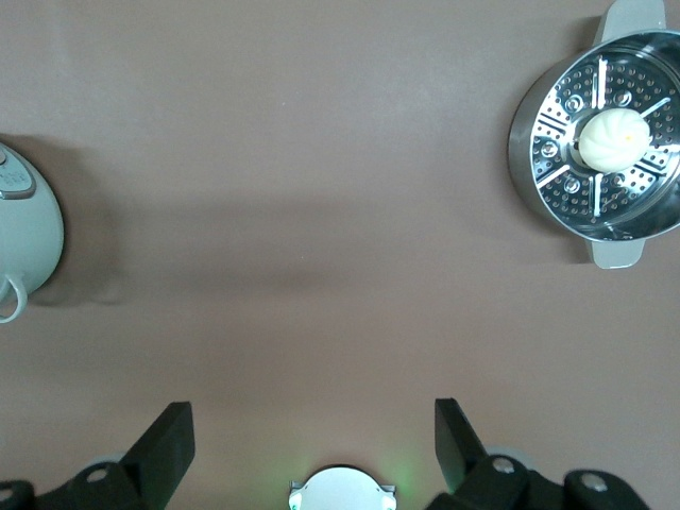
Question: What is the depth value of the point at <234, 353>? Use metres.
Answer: Approx. 0.655 m

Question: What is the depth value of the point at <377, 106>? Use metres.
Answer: Approx. 0.546 m

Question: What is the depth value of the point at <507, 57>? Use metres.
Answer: Approx. 0.522 m

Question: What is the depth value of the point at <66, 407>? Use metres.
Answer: Approx. 0.700 m

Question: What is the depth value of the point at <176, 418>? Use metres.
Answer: Approx. 0.134 m

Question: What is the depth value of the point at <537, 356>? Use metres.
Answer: Approx. 0.629 m

